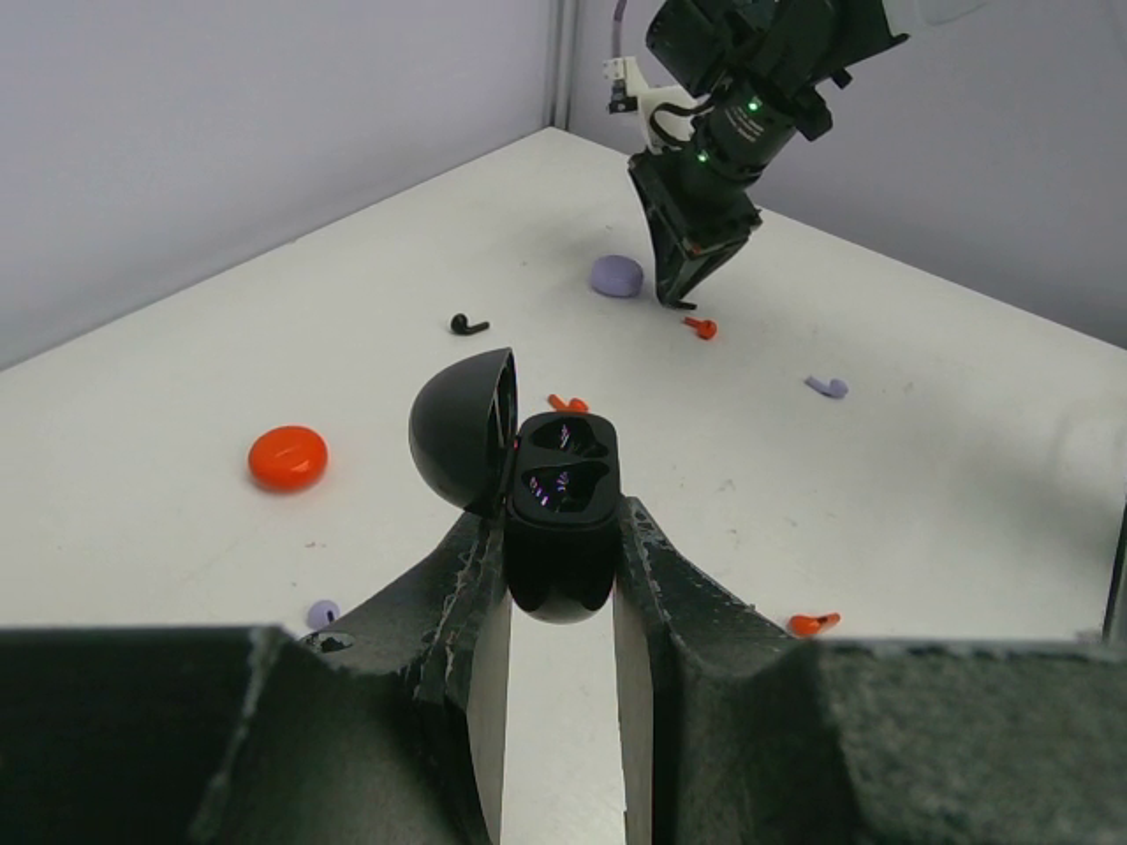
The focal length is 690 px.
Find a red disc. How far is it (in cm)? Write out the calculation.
Position in the image: (287, 458)
Opposite edges: (247, 459), (328, 459)
Size in the image = 328 - 247 = 81 px
True size ≈ 5.0 cm
Depth = focal length × true size / size in the image = 690 × 5.0 / 81 = 42.6 cm
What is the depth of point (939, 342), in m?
0.622
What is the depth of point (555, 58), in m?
0.864
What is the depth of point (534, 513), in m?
0.117
